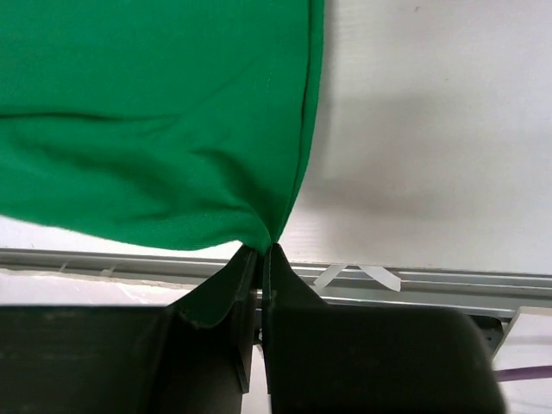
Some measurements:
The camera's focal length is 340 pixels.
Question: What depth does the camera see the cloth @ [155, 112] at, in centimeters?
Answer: About 16.0 centimeters from the camera.

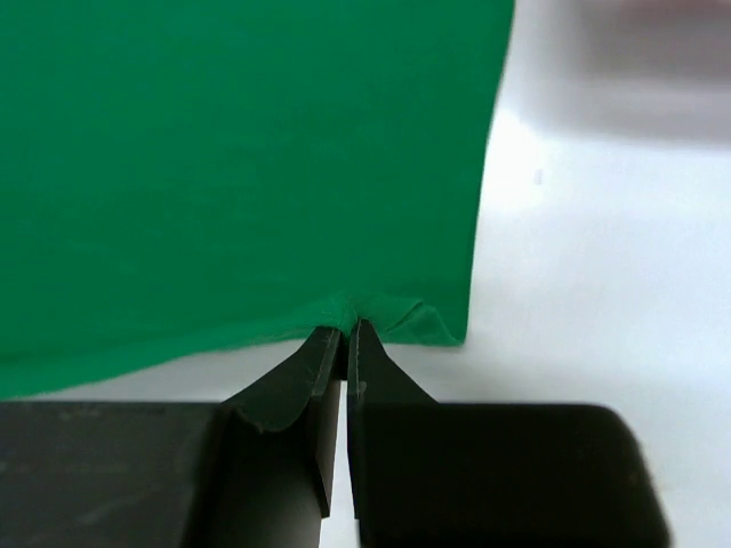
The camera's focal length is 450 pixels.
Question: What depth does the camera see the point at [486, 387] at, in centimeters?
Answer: About 26.4 centimeters from the camera.

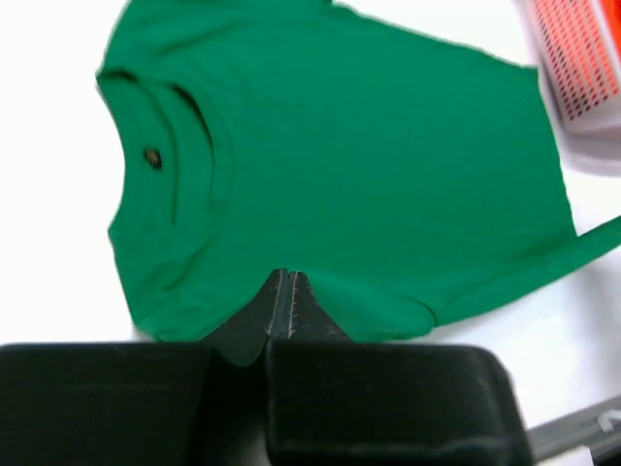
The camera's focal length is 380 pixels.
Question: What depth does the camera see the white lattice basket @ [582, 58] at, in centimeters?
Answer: About 57.1 centimeters from the camera.

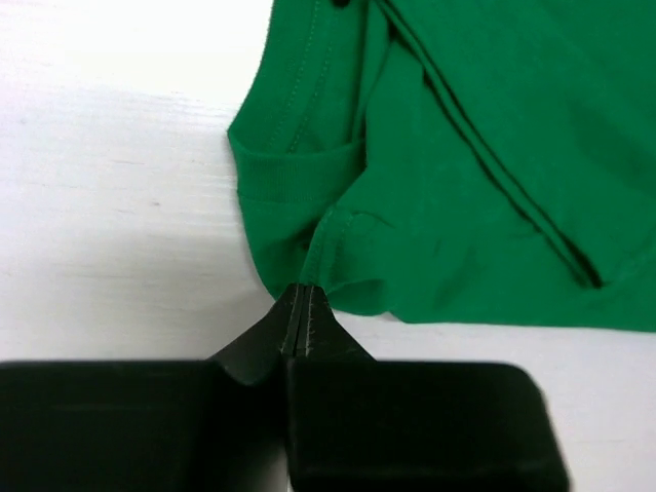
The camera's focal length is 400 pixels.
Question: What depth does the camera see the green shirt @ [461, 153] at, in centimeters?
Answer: About 16.9 centimeters from the camera.

